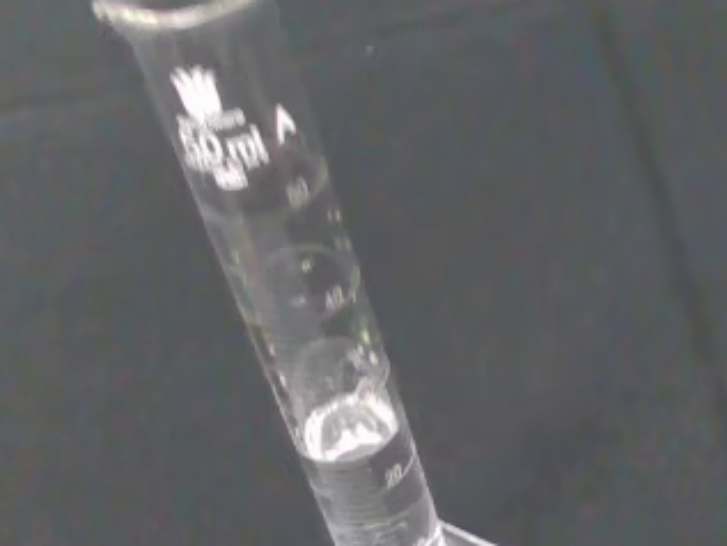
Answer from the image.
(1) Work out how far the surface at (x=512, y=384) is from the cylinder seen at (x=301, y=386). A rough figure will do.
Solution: 14 cm.
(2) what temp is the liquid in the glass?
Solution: can't tell from a photo
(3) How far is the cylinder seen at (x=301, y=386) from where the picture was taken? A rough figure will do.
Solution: 30 cm.
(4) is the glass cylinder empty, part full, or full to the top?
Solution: It's part full, with clear liquid in the lower part.
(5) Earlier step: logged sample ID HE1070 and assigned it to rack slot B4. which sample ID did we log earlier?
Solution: The sample ID logged was HE1070.
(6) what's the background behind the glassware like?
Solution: plain dark grey surface
